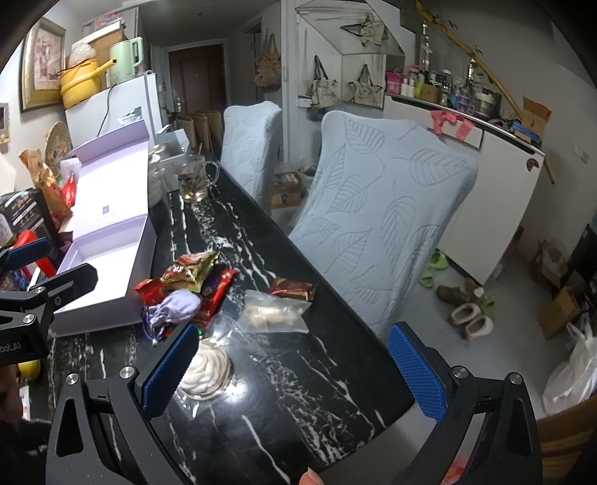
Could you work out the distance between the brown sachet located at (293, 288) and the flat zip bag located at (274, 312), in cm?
Around 5.3 cm, point to point.

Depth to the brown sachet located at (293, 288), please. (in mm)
I'd estimate 317 mm.

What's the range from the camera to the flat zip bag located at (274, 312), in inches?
Estimated at 10.8 in.

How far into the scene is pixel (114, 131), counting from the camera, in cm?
It's roughly 36.4 cm from the lens.

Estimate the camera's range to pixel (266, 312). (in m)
I'd estimate 0.276 m.

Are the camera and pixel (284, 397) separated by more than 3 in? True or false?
true

